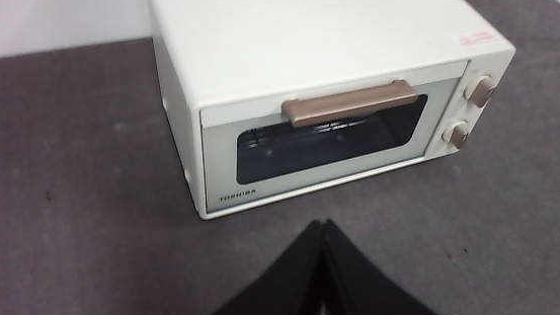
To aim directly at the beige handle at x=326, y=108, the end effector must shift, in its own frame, down.
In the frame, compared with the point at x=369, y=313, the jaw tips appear higher.
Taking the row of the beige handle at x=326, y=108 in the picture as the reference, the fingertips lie below it.
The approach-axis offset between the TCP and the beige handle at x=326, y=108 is 11.5in.
